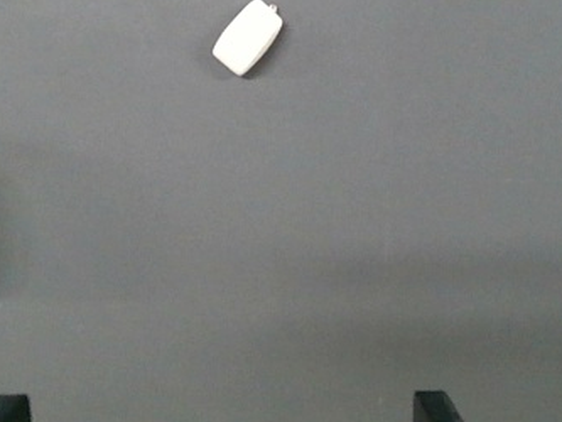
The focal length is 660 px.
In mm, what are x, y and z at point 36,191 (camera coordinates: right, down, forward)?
(-231, -18, 611)

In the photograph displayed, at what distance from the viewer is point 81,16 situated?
0.574 metres

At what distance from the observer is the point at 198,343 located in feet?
2.112

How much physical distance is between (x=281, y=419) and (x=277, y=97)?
1.048ft

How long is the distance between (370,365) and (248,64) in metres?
0.312

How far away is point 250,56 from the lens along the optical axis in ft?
1.830

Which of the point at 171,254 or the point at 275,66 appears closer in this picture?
the point at 275,66

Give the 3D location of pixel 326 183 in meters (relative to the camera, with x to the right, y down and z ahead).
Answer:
(0.042, -0.026, 0.607)

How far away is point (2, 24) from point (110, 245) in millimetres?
224

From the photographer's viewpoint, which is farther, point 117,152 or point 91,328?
point 91,328

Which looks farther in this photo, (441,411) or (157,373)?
(157,373)

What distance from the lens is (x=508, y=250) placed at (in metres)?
0.620

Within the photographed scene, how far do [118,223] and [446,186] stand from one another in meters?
0.308

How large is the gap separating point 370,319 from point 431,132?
18.8 centimetres

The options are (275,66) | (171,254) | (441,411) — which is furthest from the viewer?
(171,254)

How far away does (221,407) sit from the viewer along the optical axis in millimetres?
659

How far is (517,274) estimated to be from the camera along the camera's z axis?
0.625m

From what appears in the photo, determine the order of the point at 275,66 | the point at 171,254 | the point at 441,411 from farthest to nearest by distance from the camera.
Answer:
the point at 171,254 > the point at 275,66 > the point at 441,411

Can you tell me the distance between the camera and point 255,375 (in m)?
0.651

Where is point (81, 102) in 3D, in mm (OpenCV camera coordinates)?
(-183, -100, 592)

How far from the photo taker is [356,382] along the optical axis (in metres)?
0.651

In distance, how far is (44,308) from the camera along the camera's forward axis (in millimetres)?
637

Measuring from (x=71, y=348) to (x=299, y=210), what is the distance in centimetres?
26.5
